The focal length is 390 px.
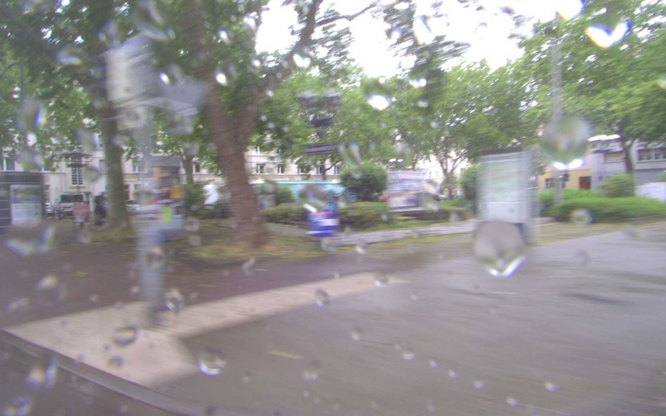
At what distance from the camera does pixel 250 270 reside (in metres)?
7.74

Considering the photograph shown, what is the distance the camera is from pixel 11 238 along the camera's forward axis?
51.0ft

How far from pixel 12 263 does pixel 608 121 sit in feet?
148

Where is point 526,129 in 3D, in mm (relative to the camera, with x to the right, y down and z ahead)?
(26185, -10233, 52733)

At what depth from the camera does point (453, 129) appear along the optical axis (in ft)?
189

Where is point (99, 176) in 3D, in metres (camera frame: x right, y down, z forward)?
(-30.43, -3.94, 50.02)

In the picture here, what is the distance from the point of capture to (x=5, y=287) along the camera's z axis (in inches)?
266

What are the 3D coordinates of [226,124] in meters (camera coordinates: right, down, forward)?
(-2.81, -2.14, 10.21)

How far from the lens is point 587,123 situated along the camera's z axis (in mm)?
38596

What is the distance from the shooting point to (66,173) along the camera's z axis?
48.0 meters

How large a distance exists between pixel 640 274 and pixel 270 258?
7189 millimetres

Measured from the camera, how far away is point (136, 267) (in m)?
8.50

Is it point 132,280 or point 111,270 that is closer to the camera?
point 132,280

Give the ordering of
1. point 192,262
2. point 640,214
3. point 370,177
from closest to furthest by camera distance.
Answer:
point 192,262 → point 640,214 → point 370,177

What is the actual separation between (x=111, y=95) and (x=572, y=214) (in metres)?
17.3

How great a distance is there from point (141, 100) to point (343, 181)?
84.3ft

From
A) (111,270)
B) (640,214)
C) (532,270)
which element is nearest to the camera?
(532,270)

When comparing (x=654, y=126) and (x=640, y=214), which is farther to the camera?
(x=654, y=126)

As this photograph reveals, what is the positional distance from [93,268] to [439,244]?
845 centimetres

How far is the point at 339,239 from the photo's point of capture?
11.5m

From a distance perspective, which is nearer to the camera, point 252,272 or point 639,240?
point 252,272

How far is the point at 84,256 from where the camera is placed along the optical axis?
1003 centimetres

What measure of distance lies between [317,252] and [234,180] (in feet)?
9.58
